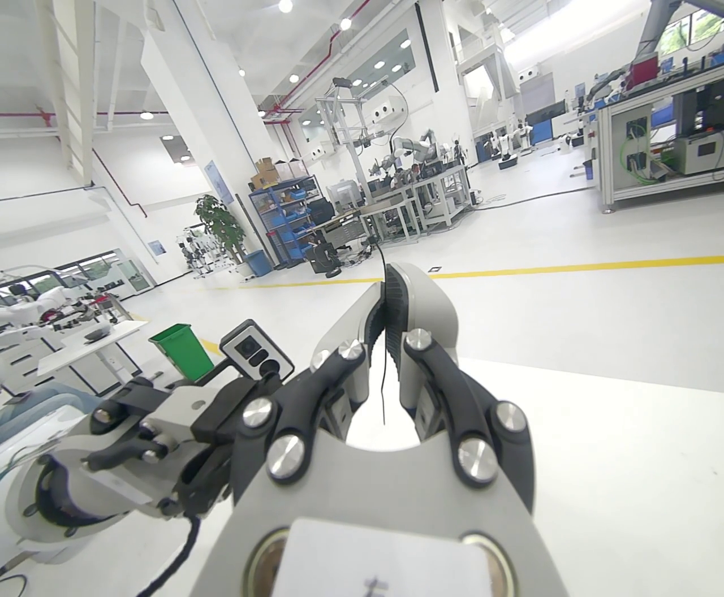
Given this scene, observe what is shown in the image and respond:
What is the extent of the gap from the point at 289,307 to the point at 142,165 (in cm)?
603.9

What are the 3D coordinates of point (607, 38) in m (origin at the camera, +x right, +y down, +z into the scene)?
(4.002, -4.306, 4.483)

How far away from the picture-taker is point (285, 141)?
6.616 meters

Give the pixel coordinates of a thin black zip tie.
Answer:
[383,372]

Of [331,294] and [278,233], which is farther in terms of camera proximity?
[278,233]

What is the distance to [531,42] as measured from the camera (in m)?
5.041

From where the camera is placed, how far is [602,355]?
1.129 meters

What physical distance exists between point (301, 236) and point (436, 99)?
4271 millimetres

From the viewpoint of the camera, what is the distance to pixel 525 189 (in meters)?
4.132

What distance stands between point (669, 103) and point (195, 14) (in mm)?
6311

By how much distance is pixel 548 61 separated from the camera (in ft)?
16.438

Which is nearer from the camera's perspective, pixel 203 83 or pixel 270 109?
pixel 203 83

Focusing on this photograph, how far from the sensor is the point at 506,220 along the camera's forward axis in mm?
3204

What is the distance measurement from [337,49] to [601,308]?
724.6cm

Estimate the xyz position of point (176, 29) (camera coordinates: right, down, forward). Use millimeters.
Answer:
(-3202, -3873, 3881)

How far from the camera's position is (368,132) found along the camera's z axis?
4.525 meters

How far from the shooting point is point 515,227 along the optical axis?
288.0cm
